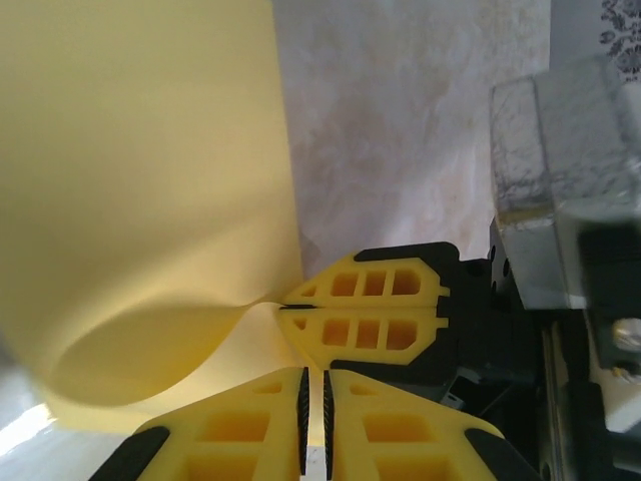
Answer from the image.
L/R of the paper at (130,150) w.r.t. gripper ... left
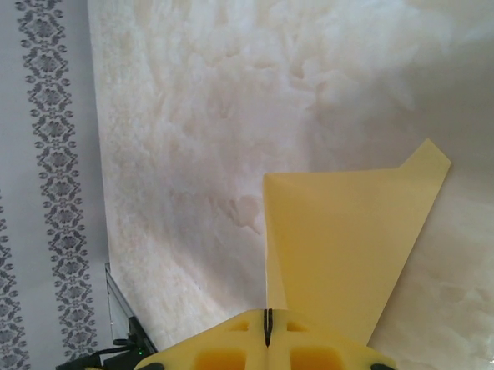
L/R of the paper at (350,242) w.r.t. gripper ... right
